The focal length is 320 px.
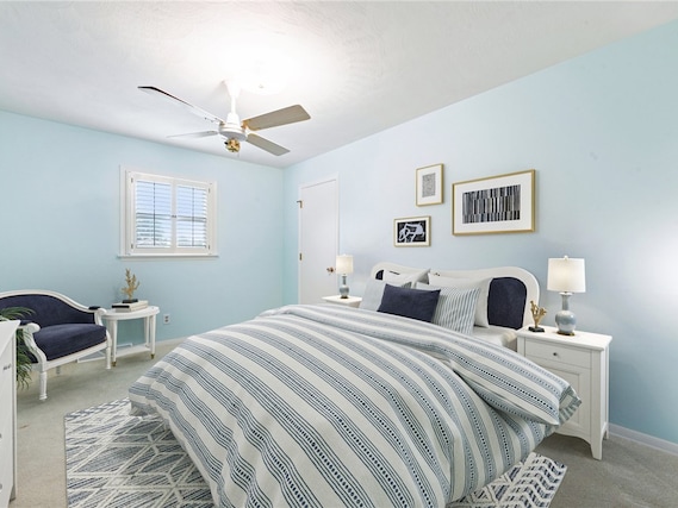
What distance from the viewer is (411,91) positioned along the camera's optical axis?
2812 millimetres

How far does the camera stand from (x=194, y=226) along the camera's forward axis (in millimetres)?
4575

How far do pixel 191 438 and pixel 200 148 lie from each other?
12.6 ft

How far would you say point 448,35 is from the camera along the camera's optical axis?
2.06m

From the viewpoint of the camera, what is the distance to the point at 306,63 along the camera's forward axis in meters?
2.40

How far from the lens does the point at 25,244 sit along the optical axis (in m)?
3.53

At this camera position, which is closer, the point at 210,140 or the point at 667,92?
the point at 667,92

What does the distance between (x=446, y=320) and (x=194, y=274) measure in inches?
140

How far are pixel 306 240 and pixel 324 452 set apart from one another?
401 centimetres

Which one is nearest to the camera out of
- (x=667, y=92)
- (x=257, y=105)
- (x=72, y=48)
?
(x=667, y=92)

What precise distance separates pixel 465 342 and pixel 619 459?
133 centimetres

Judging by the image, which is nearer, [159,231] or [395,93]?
[395,93]

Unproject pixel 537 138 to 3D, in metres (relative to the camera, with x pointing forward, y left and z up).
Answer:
(2.53, -1.61, 0.93)

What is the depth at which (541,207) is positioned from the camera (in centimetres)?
251

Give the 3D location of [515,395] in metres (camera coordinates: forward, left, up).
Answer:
(1.33, -0.75, -0.60)

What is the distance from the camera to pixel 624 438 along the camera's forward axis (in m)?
2.08

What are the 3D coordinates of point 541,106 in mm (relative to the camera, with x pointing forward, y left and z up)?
(2496, -1619, 1178)

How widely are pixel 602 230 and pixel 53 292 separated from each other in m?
5.05

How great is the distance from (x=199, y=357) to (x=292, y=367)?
2.28ft

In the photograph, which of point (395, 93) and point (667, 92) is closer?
point (667, 92)

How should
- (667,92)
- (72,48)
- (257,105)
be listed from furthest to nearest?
(257,105) > (72,48) > (667,92)

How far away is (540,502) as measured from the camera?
1.52 m

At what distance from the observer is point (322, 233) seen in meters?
4.68
